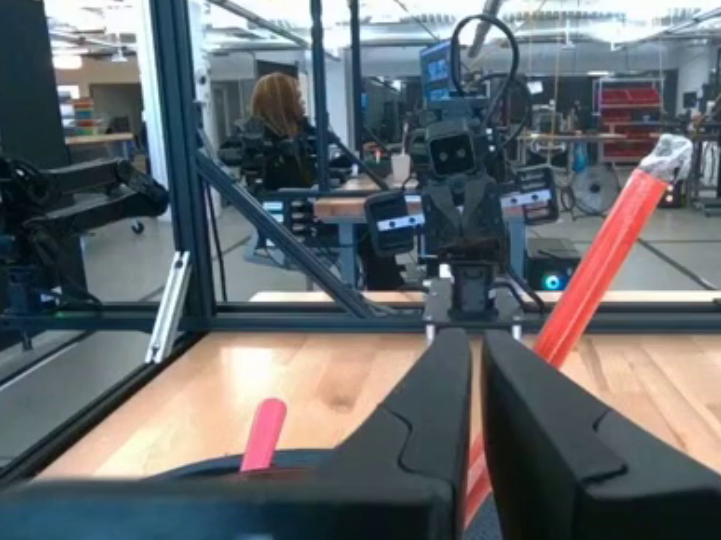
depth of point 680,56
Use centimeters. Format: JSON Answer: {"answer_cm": 424}
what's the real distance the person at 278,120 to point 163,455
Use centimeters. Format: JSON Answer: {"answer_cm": 243}
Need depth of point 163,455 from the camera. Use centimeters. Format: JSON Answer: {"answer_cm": 55}
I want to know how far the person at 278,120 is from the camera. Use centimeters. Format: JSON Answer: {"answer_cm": 281}
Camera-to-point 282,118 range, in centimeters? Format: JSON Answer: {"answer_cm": 281}
